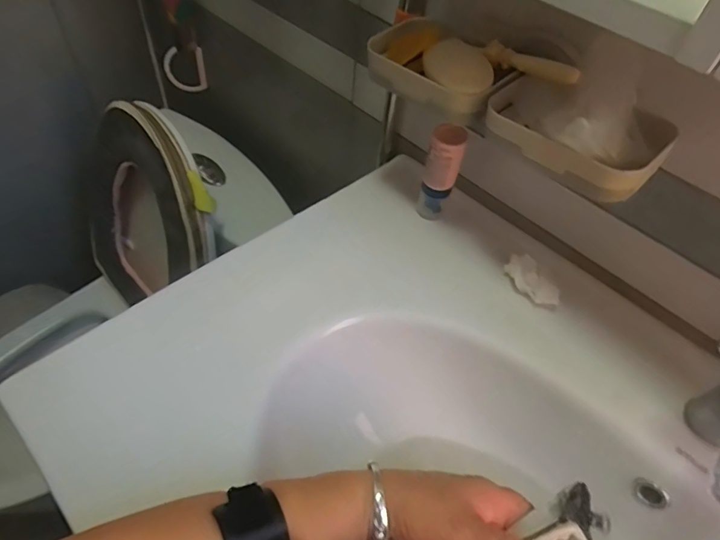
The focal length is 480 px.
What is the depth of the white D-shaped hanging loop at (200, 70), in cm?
88.3
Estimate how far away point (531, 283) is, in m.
0.472
